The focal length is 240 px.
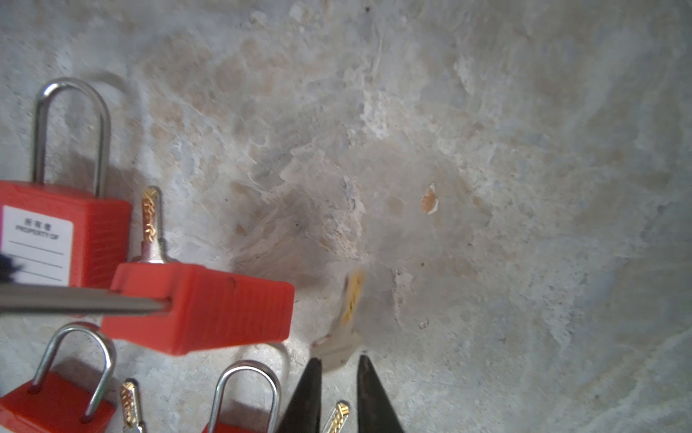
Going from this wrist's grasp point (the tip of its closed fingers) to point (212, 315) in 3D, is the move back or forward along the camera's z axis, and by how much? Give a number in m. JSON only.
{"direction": "back", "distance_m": 0.029}

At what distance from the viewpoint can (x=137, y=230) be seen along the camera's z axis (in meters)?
0.114

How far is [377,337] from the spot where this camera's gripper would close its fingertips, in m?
0.033

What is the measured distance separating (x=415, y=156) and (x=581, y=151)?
0.236ft

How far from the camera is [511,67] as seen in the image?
10.3cm

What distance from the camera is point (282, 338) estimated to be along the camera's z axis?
0.309 feet

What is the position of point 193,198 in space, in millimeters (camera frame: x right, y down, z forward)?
(-64, -15, 111)

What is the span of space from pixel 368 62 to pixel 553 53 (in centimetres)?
7.7

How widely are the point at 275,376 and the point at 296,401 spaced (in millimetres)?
59

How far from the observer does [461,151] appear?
10.7cm

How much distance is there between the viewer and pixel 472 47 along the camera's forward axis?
102 mm

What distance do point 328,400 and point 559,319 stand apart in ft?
0.385

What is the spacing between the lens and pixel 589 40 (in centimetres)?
10.1

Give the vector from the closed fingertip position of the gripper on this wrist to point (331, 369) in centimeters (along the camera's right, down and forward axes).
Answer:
(0.0, 1.3, 2.6)

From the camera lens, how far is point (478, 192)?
109 mm

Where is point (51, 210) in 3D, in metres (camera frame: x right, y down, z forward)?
(-0.109, -0.009, 0.094)

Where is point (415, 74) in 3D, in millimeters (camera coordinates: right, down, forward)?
(35, -63, 103)

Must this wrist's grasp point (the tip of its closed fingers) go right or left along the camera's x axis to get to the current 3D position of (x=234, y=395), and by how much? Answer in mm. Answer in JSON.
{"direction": "left", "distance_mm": 49}

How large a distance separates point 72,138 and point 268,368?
5.26 inches

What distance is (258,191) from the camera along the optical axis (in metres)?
0.110

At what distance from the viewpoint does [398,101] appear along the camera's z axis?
4.13 inches

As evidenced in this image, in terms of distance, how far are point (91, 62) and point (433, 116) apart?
0.489 ft
